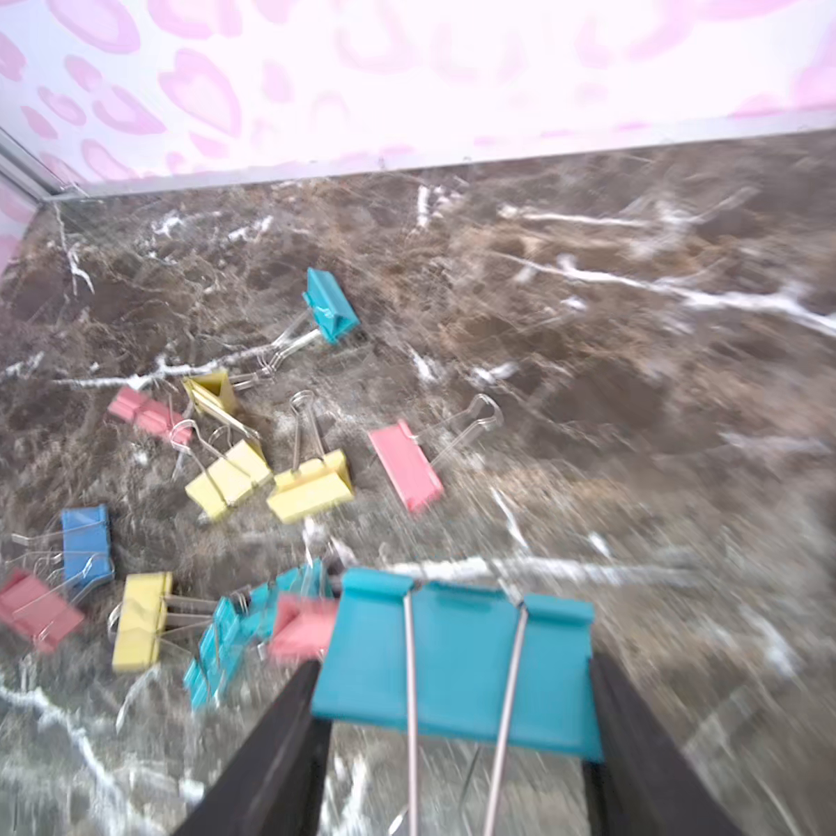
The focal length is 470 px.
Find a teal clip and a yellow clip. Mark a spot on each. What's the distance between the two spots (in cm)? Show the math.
Teal clip: pixel (333, 311), depth ≈ 33.5 cm
Yellow clip: pixel (142, 619), depth ≈ 29.5 cm
Offset in the image plane ≈ 22.0 cm
Depth offset = 33.5 - 29.5 = 4.0 cm
Total distance = √(offset in the image plane² + depth offset²) = √(22.0² + 4.0²) = 22.4 cm
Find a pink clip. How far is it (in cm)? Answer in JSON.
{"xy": [133, 407], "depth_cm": 32.1}
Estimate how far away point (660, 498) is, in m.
0.254
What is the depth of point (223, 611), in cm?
28.6
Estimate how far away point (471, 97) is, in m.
0.373
